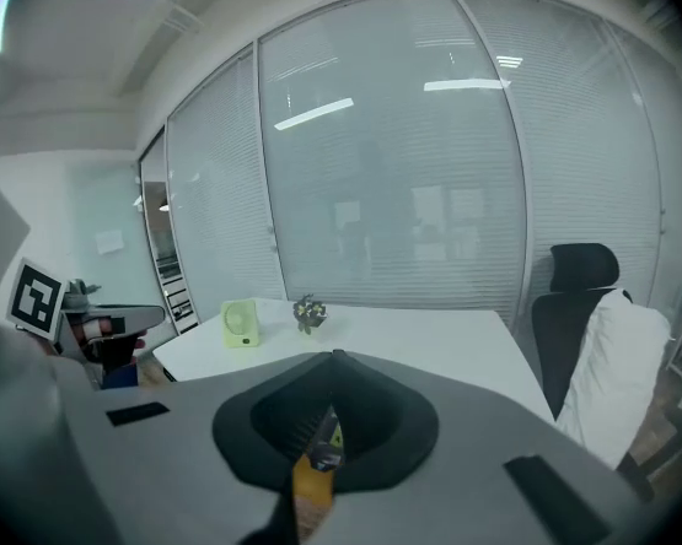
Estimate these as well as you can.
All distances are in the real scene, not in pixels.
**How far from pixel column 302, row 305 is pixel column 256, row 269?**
Around 54.4 cm

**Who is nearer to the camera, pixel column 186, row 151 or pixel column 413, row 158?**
Pixel column 413, row 158

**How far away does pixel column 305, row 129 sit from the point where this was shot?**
Around 64.8 cm

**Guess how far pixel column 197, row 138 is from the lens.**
Around 84.4 cm

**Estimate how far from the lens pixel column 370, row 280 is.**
Around 75.0 cm

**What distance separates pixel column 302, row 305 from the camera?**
Around 53.2 cm

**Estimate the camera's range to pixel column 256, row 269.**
Around 93.9 cm

